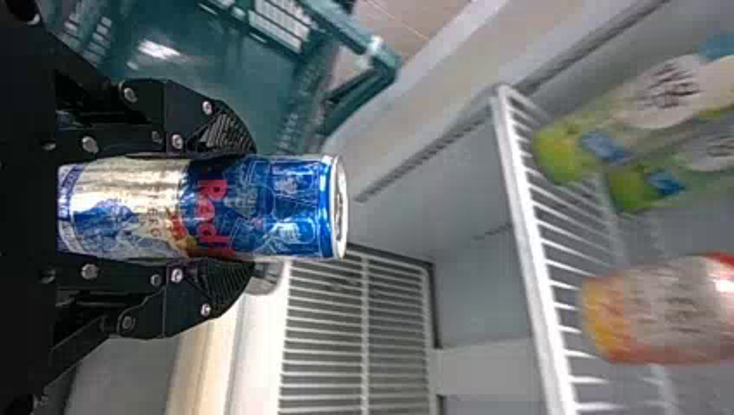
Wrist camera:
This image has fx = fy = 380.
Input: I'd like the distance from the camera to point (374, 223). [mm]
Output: Estimated at 674 millimetres.
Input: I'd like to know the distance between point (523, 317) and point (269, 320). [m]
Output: Just about 0.435 metres.
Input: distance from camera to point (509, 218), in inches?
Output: I'd say 26.0 inches.
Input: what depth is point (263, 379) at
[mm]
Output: Estimated at 569 millimetres.
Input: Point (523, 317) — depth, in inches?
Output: I'd estimate 25.9 inches.
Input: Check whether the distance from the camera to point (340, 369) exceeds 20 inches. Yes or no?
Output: yes
